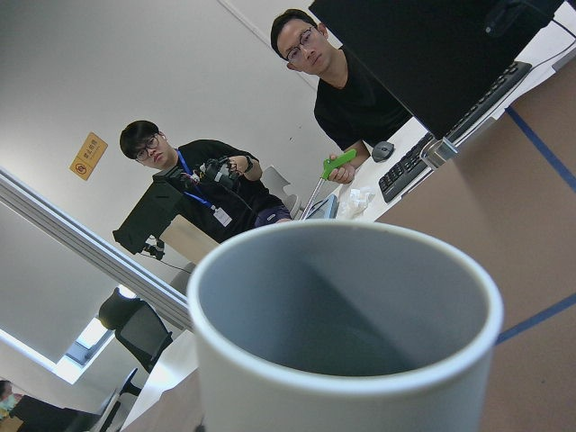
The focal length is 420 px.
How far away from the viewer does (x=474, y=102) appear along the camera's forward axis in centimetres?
71.0

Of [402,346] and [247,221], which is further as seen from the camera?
[247,221]

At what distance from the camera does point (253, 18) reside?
246.9cm

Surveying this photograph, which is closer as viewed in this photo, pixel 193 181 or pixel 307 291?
pixel 307 291

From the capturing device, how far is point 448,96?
0.70 m

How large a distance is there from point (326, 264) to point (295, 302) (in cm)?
1.9

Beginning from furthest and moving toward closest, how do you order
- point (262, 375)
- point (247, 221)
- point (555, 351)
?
point (247, 221) → point (555, 351) → point (262, 375)

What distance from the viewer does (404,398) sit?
0.09 meters

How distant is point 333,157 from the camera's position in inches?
56.71

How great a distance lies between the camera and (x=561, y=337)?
0.34 metres

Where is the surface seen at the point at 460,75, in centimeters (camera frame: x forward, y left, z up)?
(69.5, -28.6, 23.3)

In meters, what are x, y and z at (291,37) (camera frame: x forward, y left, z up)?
(1.516, -0.007, 0.646)

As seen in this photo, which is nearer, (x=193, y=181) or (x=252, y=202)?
(x=193, y=181)

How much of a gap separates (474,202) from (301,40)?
1144 mm

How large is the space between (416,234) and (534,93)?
63.3 centimetres

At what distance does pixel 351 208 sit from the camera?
120.1 centimetres

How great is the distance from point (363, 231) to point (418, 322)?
0.04m

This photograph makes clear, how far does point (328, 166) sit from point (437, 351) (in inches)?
51.58

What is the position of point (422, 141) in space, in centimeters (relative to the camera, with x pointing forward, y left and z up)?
(111.4, -35.7, 19.5)

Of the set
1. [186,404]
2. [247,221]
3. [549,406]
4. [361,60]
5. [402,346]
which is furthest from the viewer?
[247,221]

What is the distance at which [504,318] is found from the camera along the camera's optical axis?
0.41m

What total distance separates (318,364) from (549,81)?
65.4cm

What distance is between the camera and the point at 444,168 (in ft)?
2.36
